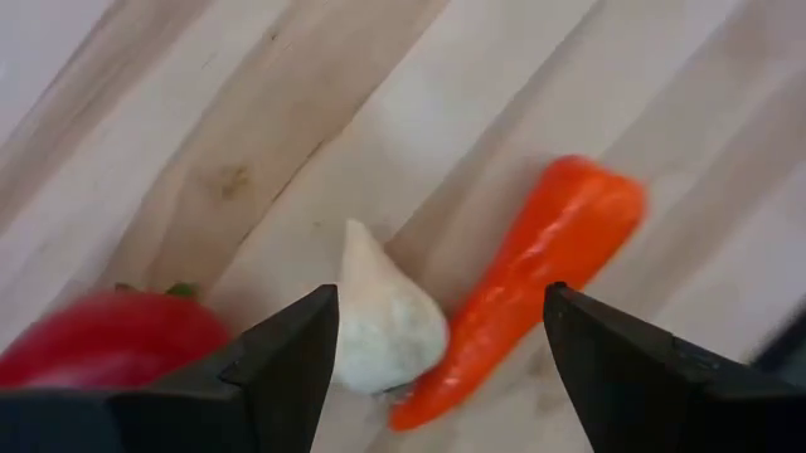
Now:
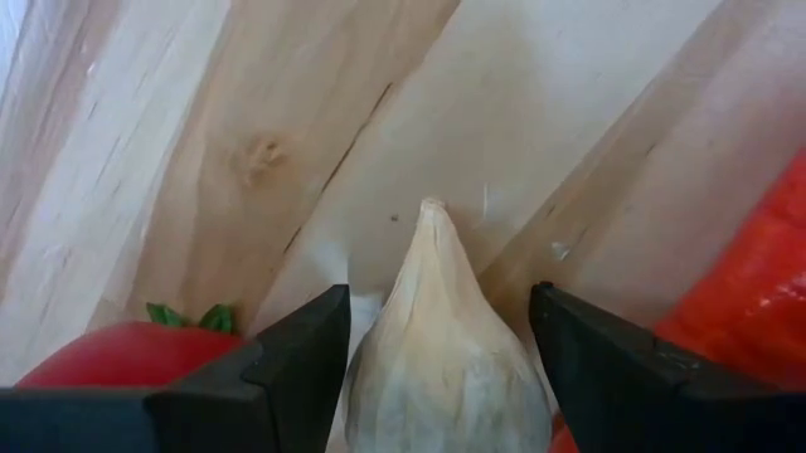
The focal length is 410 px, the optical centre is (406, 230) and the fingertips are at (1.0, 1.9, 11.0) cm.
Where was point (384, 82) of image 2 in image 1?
[317, 140]
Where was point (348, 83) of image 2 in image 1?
[294, 139]
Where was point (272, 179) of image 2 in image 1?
[236, 193]
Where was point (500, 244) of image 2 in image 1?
[388, 238]
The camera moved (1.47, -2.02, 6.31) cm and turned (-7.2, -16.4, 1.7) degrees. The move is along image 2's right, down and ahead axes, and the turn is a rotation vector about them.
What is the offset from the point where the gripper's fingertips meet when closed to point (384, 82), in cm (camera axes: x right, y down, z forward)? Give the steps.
Match in image 1: (317, 140)
Lens distortion: small
Without the rotation = (317, 140) rotated by (7.2, 16.4, -1.7) degrees = (431, 87)
Parallax in x = 431 - 384 = 47 px
Pixels from centre = 431 - 406 = 25 px
Depth = (focal length · move right - pixels from centre · move ahead) / parallax = (410 · 1.47 - 25 · 6.31) / 47 = (602.7 - 157.75) / 47 = 444.95 / 47 = 9.5 cm
Right of the camera = (x - centre x) · depth / focal length = (384 - 406) · 9.5 / 410 = -0.5 cm
Down from the camera = (y - centre y) · depth / focal length = (82 - 230) · 9.5 / 410 = -3.4 cm
From the fingertips = (right, down, depth) - fingertips = (-0.5, -3.4, 9.5) - (1.0, 1.9, 11.0) = (-1.5, -5.3, -1.5) cm
If I closed now, would that point be between the fingertips? no
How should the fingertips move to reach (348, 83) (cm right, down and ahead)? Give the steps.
Match in image 1: (294, 139)
Lens distortion: small
Without the rotation = (294, 139) rotated by (7.2, 16.4, -1.7) degrees = (409, 89)
Parallax in x = 409 - 348 = 61 px
Pixels from centre = 409 - 406 = 3 px
Depth = (focal length · move right - pixels from centre · move ahead) / parallax = (410 · 1.47 - 3 · 6.31) / 61 = (602.7 - 18.93) / 61 = 583.77 / 61 = 9.6 cm
Right of the camera = (x - centre x) · depth / focal length = (348 - 406) · 9.6 / 410 = -1.4 cm
Down from the camera = (y - centre y) · depth / focal length = (83 - 230) · 9.6 / 410 = -3.4 cm
From the fingertips = (right, down, depth) - fingertips = (-1.4, -3.4, 9.6) - (1.0, 1.9, 11.0) = (-2.4, -5.3, -1.4) cm
If I closed now, would that point be between the fingertips? no
